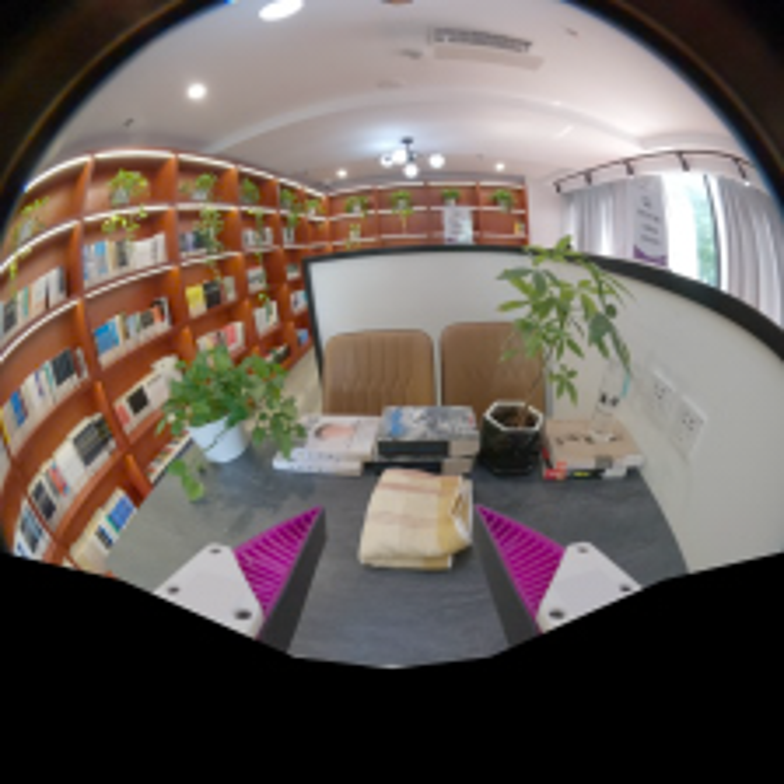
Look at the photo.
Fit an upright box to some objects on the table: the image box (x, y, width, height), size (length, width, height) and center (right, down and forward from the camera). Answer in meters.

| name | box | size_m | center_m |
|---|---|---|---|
| folded beige towel | [357, 469, 115, 101] | [0.191, 0.171, 0.066] | [0.047, 0.209, 0.488] |

